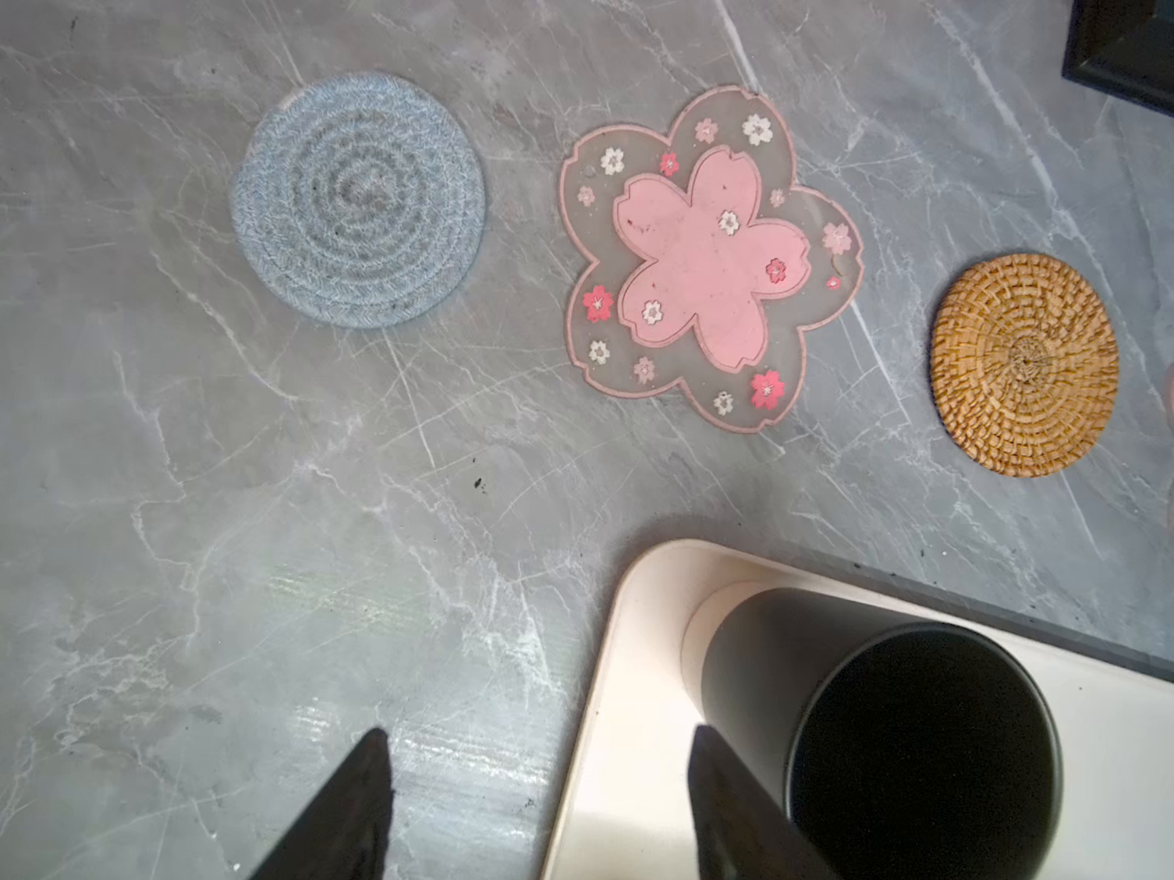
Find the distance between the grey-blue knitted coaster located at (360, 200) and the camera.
235 mm.
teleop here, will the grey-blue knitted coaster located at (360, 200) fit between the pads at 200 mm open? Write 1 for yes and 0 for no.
1
